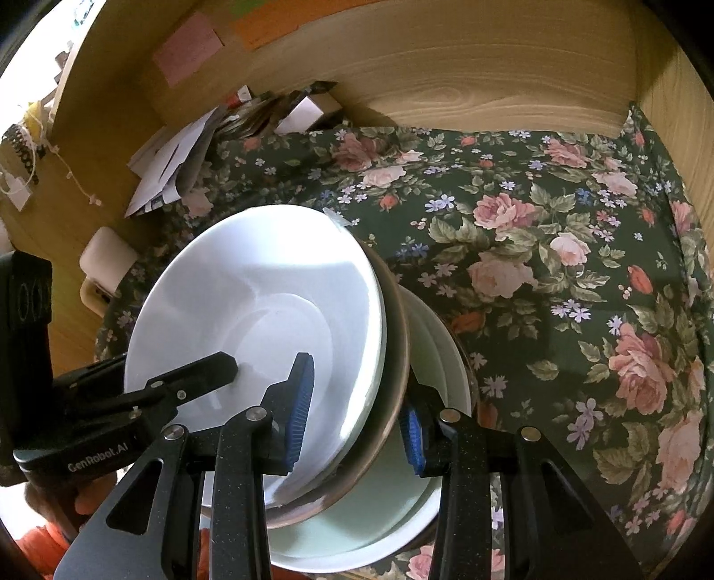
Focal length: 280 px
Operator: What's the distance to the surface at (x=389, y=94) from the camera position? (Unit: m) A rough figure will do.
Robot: Maybe 0.29 meters.
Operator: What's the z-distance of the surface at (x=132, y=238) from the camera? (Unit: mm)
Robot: 355 millimeters or so.
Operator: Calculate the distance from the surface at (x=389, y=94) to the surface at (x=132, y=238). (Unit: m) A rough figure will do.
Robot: Around 0.46 meters, point to point.
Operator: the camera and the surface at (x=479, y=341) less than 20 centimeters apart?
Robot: Yes
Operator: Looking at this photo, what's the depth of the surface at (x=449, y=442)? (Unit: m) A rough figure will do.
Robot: Maybe 0.07 meters.
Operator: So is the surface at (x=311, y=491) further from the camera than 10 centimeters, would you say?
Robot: No
